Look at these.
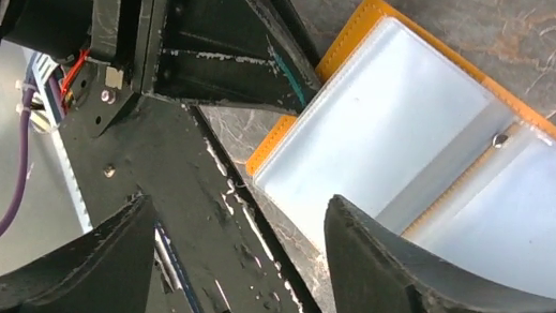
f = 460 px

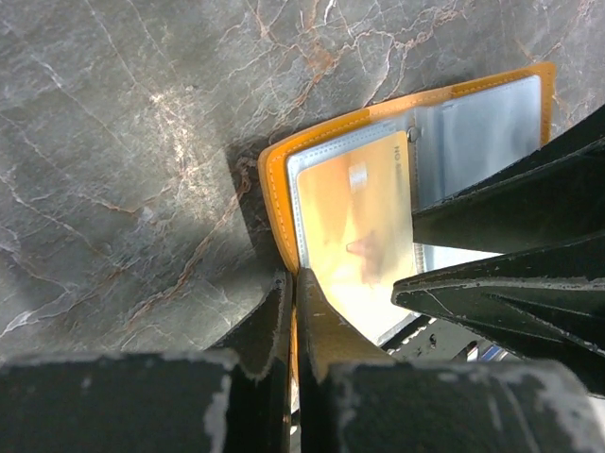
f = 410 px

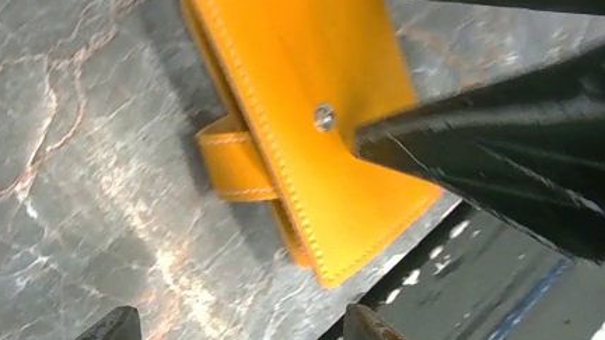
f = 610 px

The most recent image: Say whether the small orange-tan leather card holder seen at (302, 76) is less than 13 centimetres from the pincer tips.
yes
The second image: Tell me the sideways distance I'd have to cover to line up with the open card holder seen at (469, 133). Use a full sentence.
Measured sideways from the fingers, the position of the open card holder seen at (469, 133) is 8 centimetres to the right.
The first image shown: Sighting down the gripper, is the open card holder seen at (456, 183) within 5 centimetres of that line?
no
